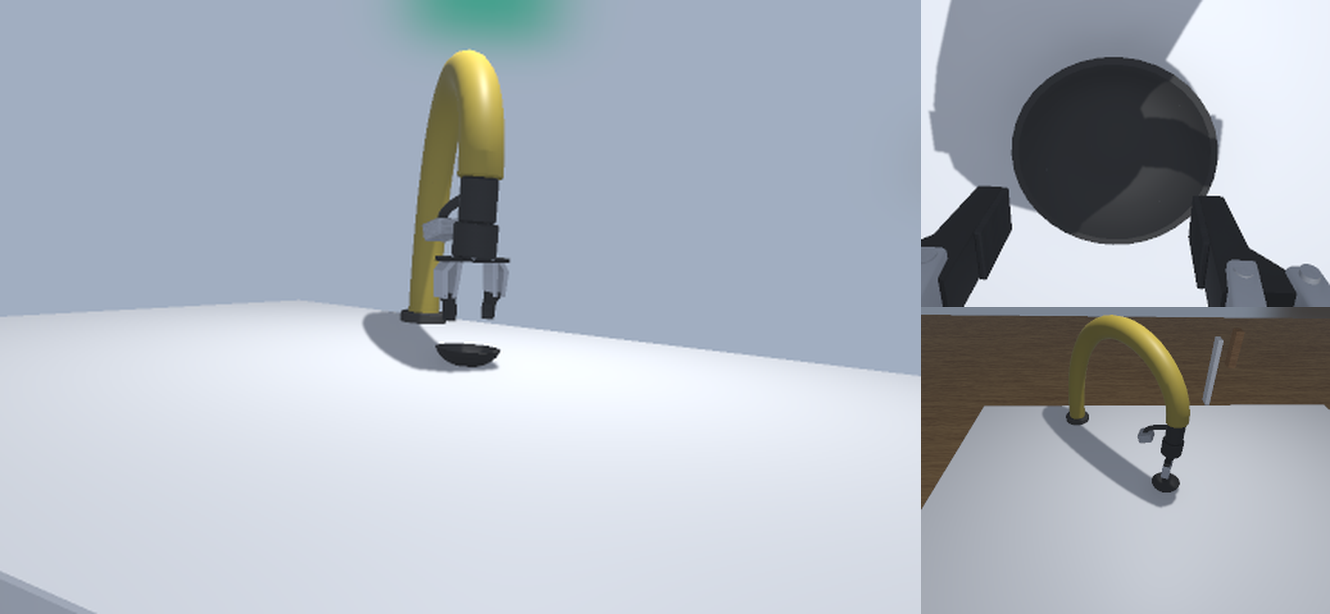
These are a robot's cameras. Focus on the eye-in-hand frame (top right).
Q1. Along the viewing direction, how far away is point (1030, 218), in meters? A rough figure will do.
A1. 0.20 m

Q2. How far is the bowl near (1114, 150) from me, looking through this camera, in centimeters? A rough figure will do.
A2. 17 cm

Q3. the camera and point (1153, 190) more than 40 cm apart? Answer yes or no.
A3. no

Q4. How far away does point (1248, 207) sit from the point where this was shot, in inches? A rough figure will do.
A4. 7 in

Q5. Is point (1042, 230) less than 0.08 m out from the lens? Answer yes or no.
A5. no

